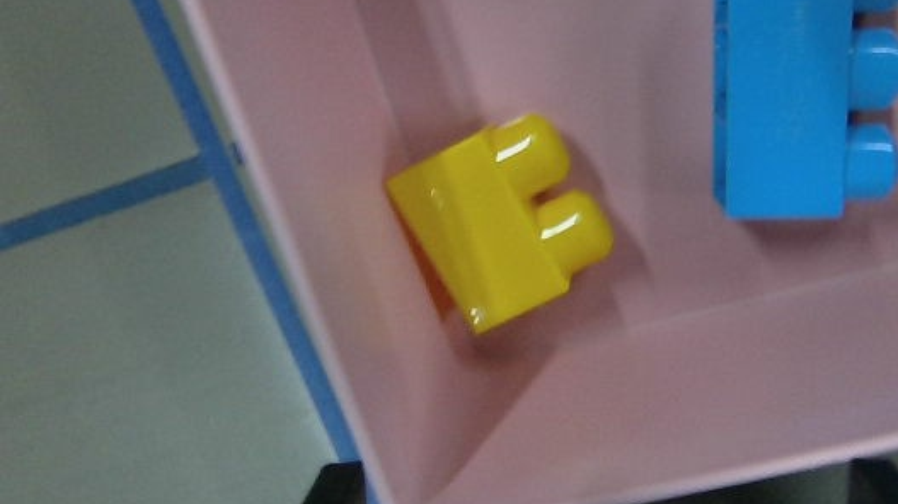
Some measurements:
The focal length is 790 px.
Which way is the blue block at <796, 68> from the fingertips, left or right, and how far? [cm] 6.4 to the right
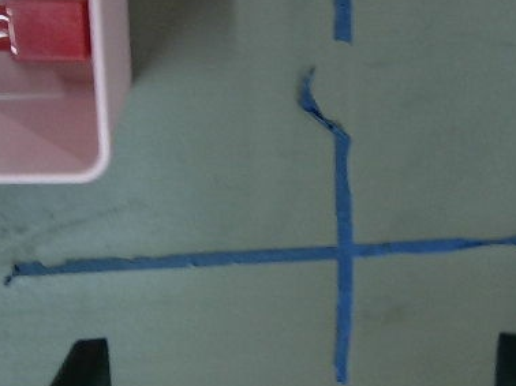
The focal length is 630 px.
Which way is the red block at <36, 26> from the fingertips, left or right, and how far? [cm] 12.0 to the left
